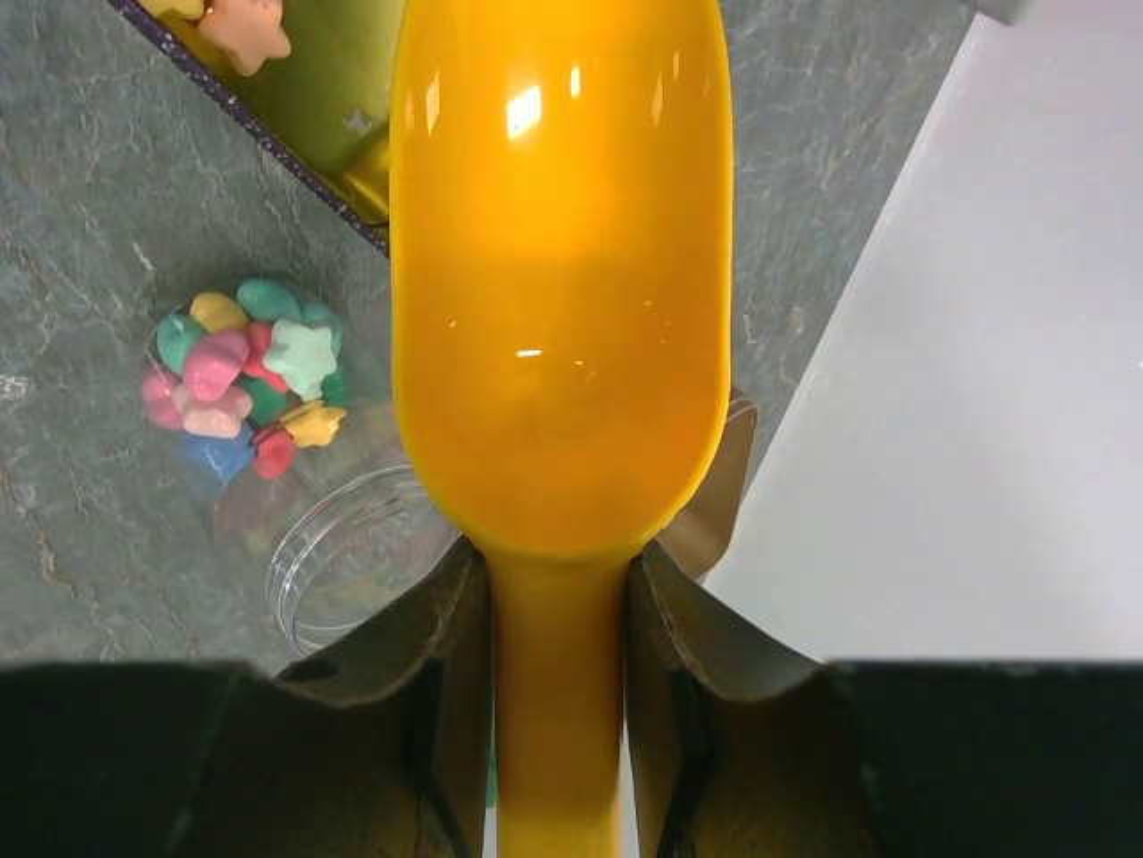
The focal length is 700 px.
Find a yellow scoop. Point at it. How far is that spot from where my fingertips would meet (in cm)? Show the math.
Where the fingertips would meet: pixel (559, 528), depth ≈ 14.9 cm
Yellow scoop: pixel (561, 186), depth ≈ 9.9 cm
Forward = object depth - fingertip depth = 9.9 - 14.9 = -5.0 cm
Right of the fingertips ≈ 0.1 cm
Down from the fingertips ≈ -5.5 cm
Distance = √(forward² + right² + down²) = √((-5.0)² + 0.1² + (-5.5)²) = 7.4 cm
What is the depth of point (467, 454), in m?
0.112
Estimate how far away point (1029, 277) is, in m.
0.476
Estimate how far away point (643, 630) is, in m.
0.092
